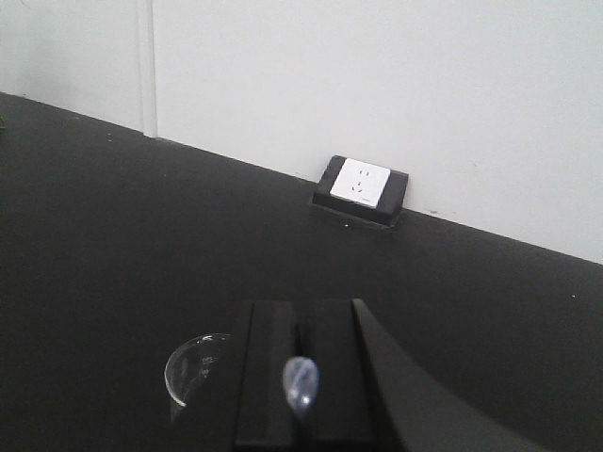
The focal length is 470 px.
Work out how far the spot at column 40, row 220 is from the camera's viewpoint. Report lengths in cm. No need to be exact. Answer: about 68 cm
Check which of the spot at column 594, row 51 and the spot at column 264, row 372 is farther from the camera. Answer: the spot at column 594, row 51
The spot at column 98, row 94 is how far from the camera, in cm? No need to be exact. Answer: about 107 cm
Estimate how far from the lens the spot at column 112, row 215 is. Report lengths in cm. No need to be exact. Answer: about 72 cm
How far do you reckon the spot at column 317, row 92 is from the spot at column 594, row 51, in cm? No need to be exact. Answer: about 43 cm
How far away does the spot at column 187, row 282 sit from the point where this was shot, in cm? No need to be exact. Answer: about 59 cm
Compute the norm of the vector from the spot at column 40, row 220 to the spot at column 112, row 215. Report lengths in cm. No need to be exact. Answer: about 10 cm
